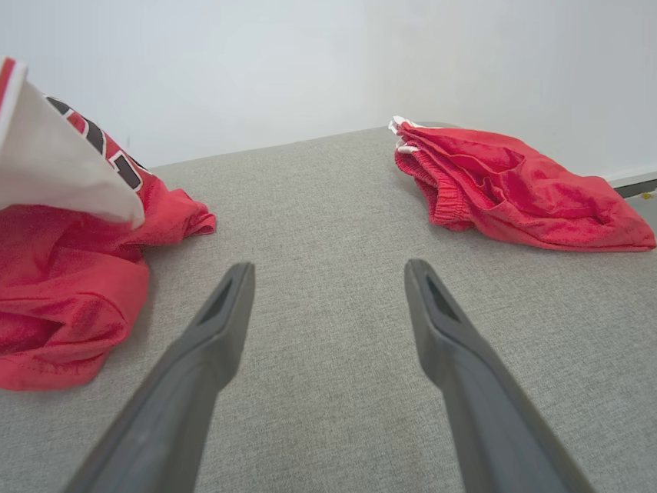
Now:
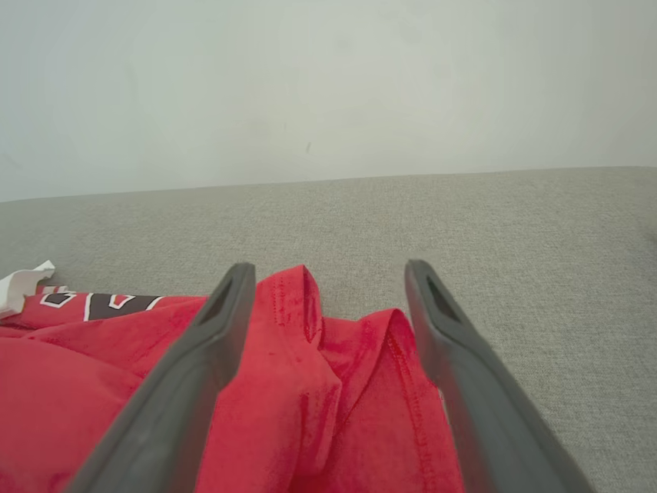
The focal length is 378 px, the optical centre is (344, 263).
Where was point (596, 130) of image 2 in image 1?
[384, 99]
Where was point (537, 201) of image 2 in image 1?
[317, 157]
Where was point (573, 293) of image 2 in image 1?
[325, 216]
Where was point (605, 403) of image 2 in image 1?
[331, 281]
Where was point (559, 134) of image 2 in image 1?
[356, 105]
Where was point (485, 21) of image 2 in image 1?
[268, 10]
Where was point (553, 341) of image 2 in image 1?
[302, 250]
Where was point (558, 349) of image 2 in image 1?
[304, 255]
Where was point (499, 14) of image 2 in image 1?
[279, 4]
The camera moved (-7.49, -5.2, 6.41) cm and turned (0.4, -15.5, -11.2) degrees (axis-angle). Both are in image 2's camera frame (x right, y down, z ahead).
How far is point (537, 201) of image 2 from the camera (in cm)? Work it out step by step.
Match in image 1: (317, 157)
Lens distortion: small
With the camera's turn undone = (317, 157) rotated by (-0.4, 15.5, 11.2) degrees = (441, 164)
Parallax in x = 441 − 537 = -96 px
Pixels from centre = 441 − 344 = 97 px
Depth = (focal length × move right − pixels from centre × move ahead) ÷ parallax = (378 × (-7.49) − 97 × 6.41) ÷ (-96) = (-2831.22 − 621.77) ÷ (-96) = -3452.99 ÷ (-96) = 36.0 cm
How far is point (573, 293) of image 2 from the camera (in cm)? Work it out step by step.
Match in image 1: (325, 216)
Lens distortion: small
With the camera's turn undone = (325, 216) rotated by (-0.4, 15.5, 11.2) degrees = (438, 225)
Parallax in x = 438 − 573 = -135 px
Pixels from centre = 438 − 344 = 94 px
Depth = (focal length × move right − pixels from centre × move ahead) ÷ parallax = (378 × (-7.49) − 94 × 6.41) ÷ (-135) = (-2831.22 − 602.54) ÷ (-135) = -3433.76 ÷ (-135) = 25.4 cm
